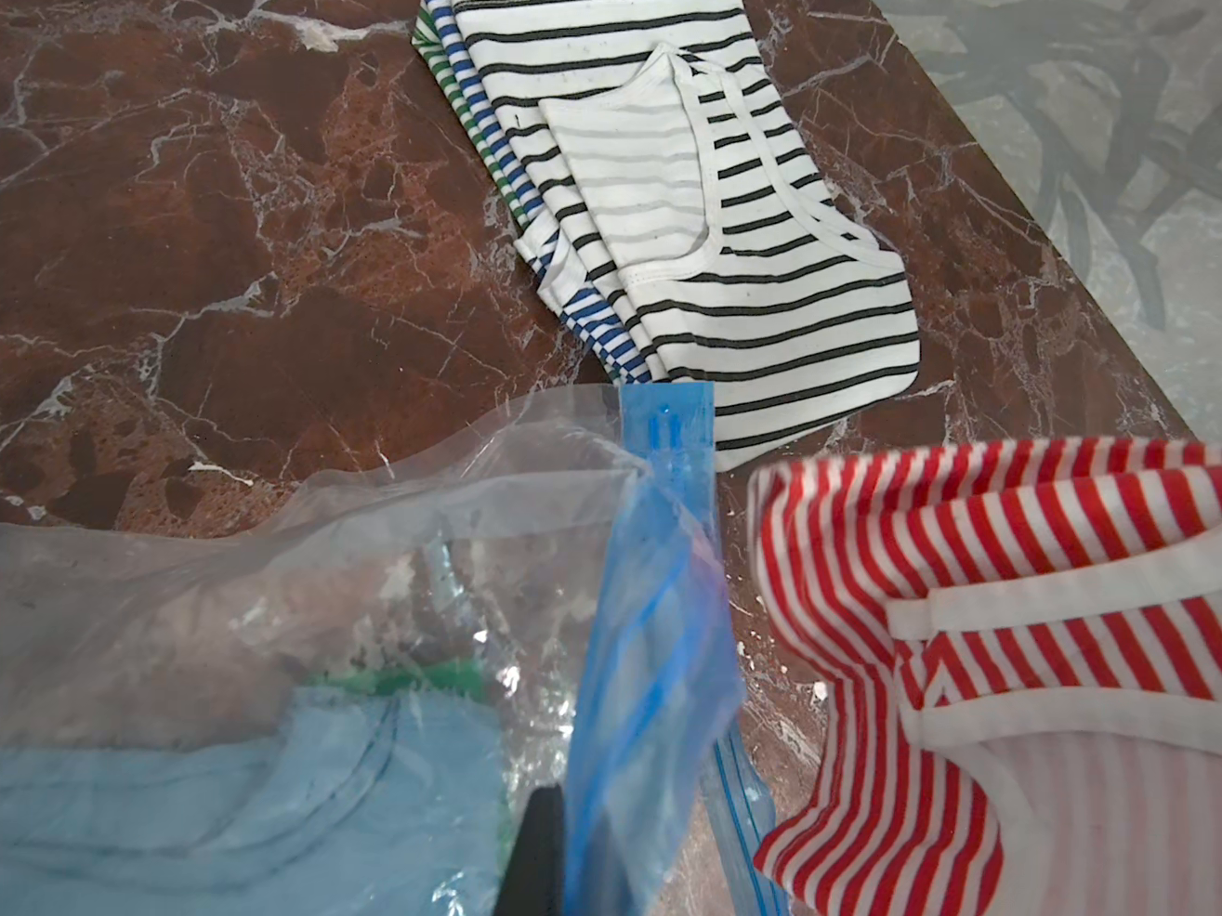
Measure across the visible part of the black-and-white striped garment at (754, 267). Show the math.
Physical size ≈ 24.3 cm
Edges: (656, 50), (825, 423)
Size in pixels = √((825 − 656)² + (423 − 50)²) = 409 px
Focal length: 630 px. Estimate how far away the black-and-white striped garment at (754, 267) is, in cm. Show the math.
Distance from the camera = focal length × physical size ÷ size in pixels = 630 × 24.3 ÷ 409 = 37.4 cm
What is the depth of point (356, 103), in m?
0.353
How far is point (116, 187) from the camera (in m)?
0.303
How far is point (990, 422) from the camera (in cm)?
43.5
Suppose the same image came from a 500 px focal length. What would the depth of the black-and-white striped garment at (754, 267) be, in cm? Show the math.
Distance from the camera = focal length × physical size ÷ size in pixels = 500 × 24.3 ÷ 409 = 29.7 cm
